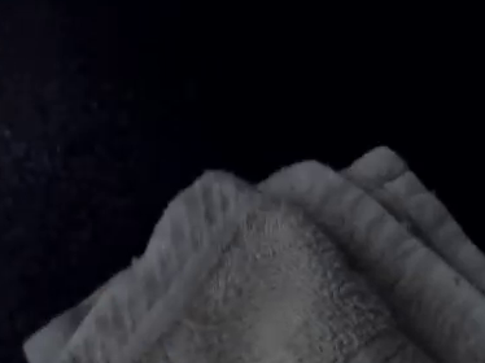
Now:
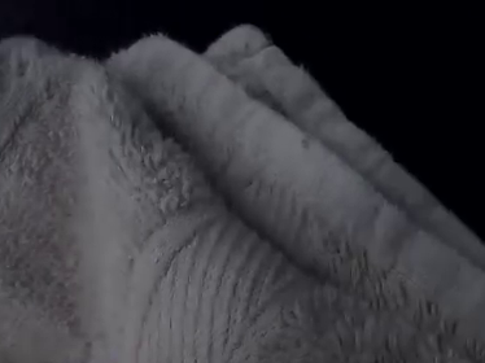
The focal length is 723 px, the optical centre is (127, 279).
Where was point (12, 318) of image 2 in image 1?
out of view
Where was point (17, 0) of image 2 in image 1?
[107, 35]
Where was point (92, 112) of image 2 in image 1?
[294, 243]
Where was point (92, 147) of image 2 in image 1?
[295, 272]
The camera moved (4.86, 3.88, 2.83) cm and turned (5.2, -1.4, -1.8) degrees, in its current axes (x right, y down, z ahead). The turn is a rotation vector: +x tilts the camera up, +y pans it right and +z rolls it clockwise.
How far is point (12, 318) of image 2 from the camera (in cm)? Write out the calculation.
In image 1: out of view, so can't triangulate
Estimated depth ≈ 14.1 cm
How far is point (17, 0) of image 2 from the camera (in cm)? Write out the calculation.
In image 1: (107, 35)
Lens distortion: too large to triangulate
Estimated depth ≈ 28.4 cm
